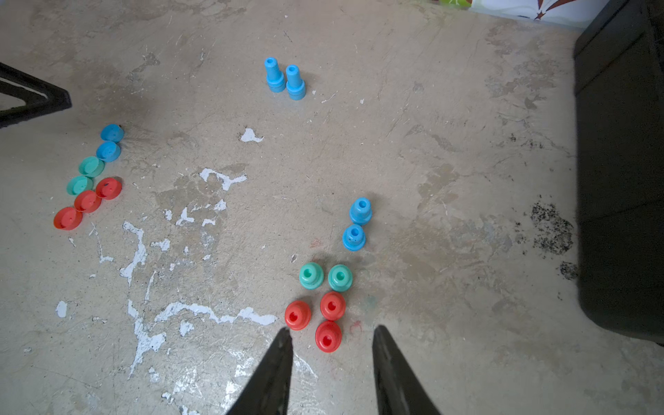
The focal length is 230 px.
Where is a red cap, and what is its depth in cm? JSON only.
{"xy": [298, 312], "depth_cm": 21.3}
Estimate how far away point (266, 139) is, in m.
0.317
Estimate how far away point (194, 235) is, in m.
0.276
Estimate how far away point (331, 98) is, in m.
0.338
